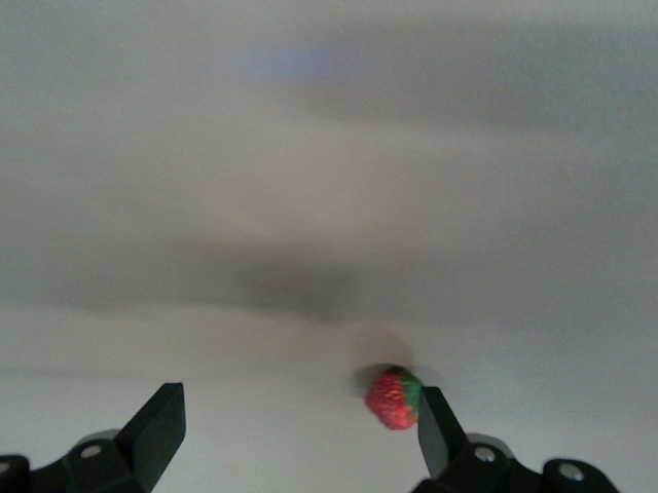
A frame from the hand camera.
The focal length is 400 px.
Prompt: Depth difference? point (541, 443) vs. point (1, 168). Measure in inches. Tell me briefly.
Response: By about 3.9in.

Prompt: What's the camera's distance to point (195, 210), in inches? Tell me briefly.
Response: Around 7.2in.

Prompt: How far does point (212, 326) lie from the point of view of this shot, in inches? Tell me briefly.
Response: Depth: 8.6in.

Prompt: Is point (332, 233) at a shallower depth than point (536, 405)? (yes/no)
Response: Yes.

